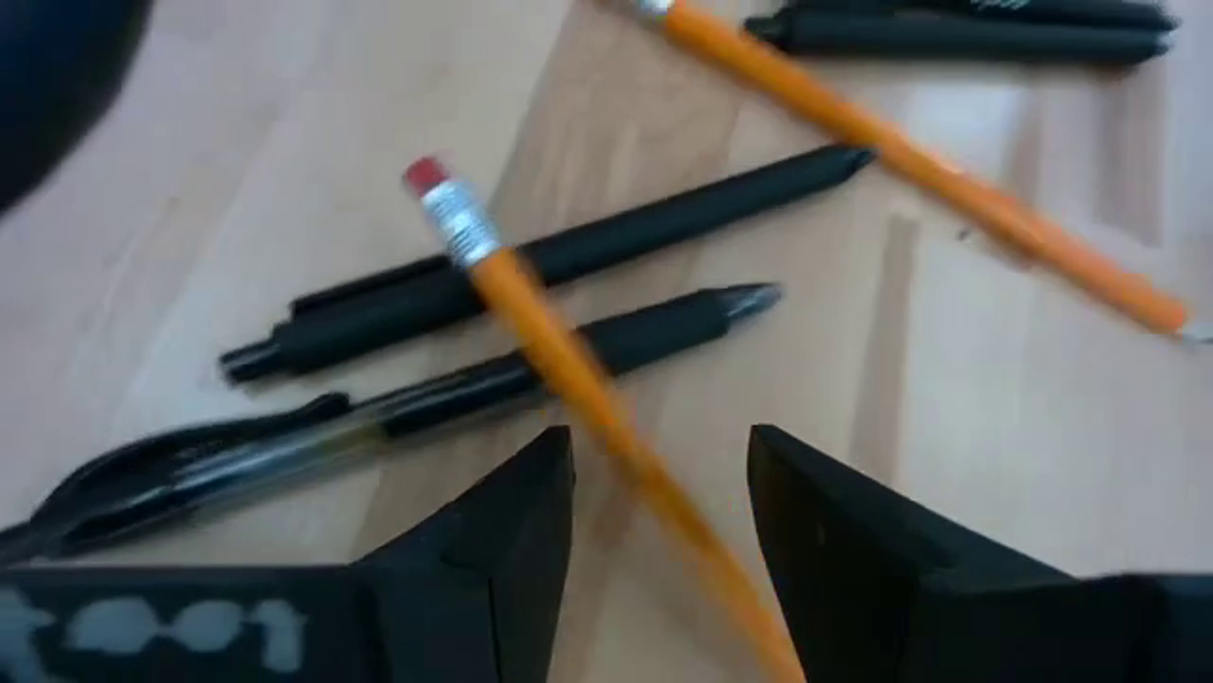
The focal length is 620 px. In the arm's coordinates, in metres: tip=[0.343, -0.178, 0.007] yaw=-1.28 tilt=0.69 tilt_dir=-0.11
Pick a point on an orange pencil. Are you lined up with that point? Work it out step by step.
Orange pencil: pixel (567, 370)
Going straight down, the gripper lands at: (647, 460)
Error right in the image ≈ -0.017 m
Error up in the image ≈ 0.016 m
Image right, in the arm's axes = (cos(yaw), sin(yaw)) = (cos(-1.28), sin(-1.28)) = (0.287, -0.958)
Image up, in the arm's axes = (-sin(yaw), cos(yaw)) = (0.958, 0.287)
Move = error right × image right + error up × image up = -0.017 × (0.287, -0.958) + 0.016 × (0.958, 0.287) = (0.010, 0.021) m
Target = tip + move = (0.343, -0.178) + (0.010, 0.021) = (0.353, -0.157) m
Length of the move = √(0.010² + 0.021²) = 0.023 m
Lined up (within 0.02 m)? 0.023 ≥ 0.02, so no
